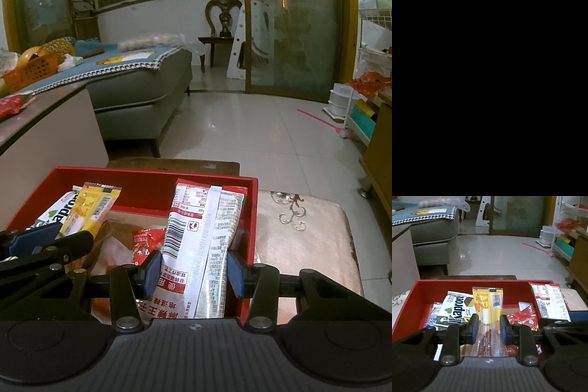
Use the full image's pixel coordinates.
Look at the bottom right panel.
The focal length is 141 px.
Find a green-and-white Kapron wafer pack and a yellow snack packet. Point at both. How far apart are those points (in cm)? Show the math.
Green-and-white Kapron wafer pack: at (456, 310), depth ≈ 18.4 cm
Yellow snack packet: at (488, 303), depth ≈ 17.3 cm
Difference across the image ≈ 4.5 cm
Depth difference = 18.4 − 17.3 = 1.1 cm
Total distance = √(difference across the image² + depth difference²) = √(4.5² + 1.1²) = 4.6 cm
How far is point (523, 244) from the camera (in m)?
1.51
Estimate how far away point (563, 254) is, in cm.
104.5
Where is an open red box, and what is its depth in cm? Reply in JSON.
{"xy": [469, 282], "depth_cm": 26.4}
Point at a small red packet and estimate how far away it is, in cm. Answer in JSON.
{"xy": [523, 317], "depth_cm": 21.3}
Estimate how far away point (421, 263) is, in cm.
74.1
